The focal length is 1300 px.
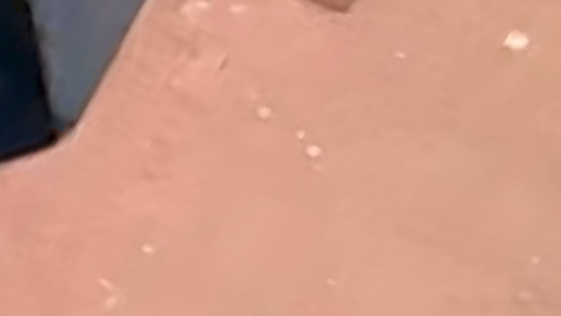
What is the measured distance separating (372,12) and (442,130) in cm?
13.9

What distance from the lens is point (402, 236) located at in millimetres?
1031

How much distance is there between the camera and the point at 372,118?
3.660ft

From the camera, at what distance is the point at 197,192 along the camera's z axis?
1.073 meters

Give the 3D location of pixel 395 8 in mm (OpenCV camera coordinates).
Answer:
(103, -133, 1165)

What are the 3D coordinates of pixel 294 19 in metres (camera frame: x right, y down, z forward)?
(0.013, -0.124, 1.175)

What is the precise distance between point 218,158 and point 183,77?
0.092m

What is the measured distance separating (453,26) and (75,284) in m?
0.398

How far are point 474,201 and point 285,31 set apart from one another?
0.809ft

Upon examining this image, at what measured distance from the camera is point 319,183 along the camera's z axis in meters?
1.074

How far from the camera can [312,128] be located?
111.6cm

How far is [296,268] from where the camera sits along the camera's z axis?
1020 mm

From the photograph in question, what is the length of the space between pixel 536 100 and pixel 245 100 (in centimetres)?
24.9

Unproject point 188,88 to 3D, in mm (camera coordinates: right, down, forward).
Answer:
(-80, -60, 1135)

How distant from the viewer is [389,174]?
107.8 centimetres

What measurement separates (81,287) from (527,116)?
39.1 centimetres

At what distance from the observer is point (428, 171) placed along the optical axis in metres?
1.074

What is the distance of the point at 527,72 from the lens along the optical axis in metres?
1.105
